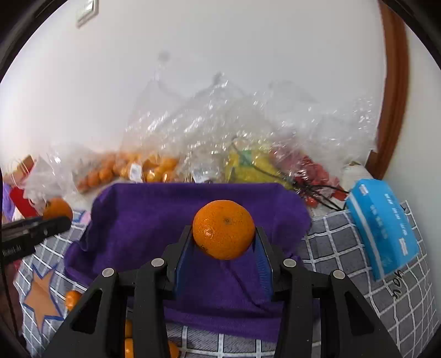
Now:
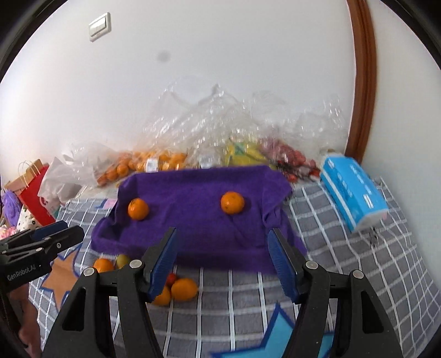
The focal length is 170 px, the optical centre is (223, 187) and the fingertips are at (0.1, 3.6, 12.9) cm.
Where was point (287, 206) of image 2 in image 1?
[303, 243]
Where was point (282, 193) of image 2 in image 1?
[299, 226]
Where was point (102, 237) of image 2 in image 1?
[72, 266]
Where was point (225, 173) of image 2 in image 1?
[225, 192]
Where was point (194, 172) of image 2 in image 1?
[185, 188]
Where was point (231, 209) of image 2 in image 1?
[230, 241]
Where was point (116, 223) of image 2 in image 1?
[88, 249]
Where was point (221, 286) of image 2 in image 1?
[209, 350]
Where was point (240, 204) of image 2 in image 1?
[242, 236]
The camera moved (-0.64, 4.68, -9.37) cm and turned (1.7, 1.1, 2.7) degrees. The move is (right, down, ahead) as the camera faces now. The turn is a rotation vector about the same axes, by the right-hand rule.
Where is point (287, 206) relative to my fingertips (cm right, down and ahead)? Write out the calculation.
Match in image 1: (303, 243)
Lens distortion: too large to triangulate
Estimated depth: about 31.2 cm
Right of the camera: about 12.2 cm
Down from the camera: about 3.6 cm
Offset = (right, down, depth) - fingertips = (12.2, 3.6, 31.2) - (0.1, 3.6, 12.9) = (12.1, 0.0, 18.3) cm
If I closed now, would that point be between the fingertips? no
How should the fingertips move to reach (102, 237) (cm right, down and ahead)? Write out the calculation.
Match in image 1: (72, 266)
Lens distortion: too large to triangulate
Estimated depth: about 25.2 cm
Right of the camera: about -22.8 cm
Down from the camera: about 9.4 cm
Offset = (right, down, depth) - fingertips = (-22.8, 9.4, 25.2) - (0.1, 3.6, 12.9) = (-22.9, 5.8, 12.3) cm
If I closed now, would that point be between the fingertips? no
